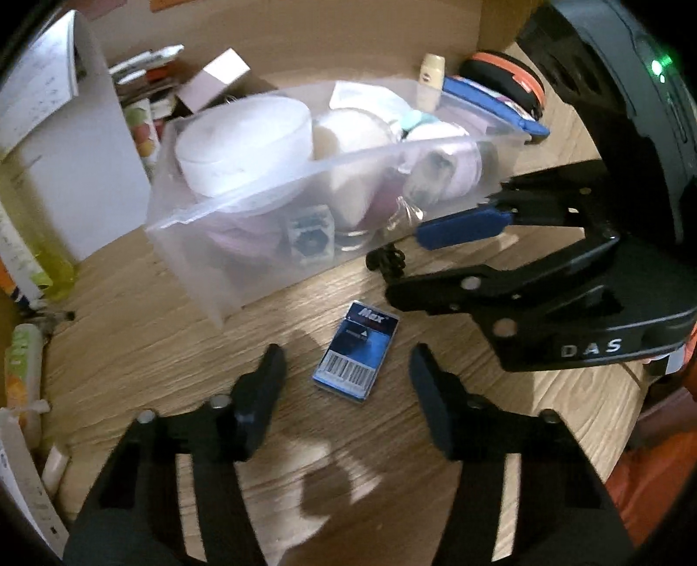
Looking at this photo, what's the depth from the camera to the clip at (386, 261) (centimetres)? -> Around 15.4 centimetres
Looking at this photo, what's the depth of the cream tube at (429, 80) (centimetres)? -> Around 31.3 centimetres
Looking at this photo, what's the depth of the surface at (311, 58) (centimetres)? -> Around 25.9 centimetres
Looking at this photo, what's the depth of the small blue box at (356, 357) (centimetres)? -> Around 12.3 centimetres
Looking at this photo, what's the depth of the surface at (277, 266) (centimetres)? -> Around 13.4 centimetres
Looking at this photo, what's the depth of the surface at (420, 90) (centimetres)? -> Around 22.8 centimetres
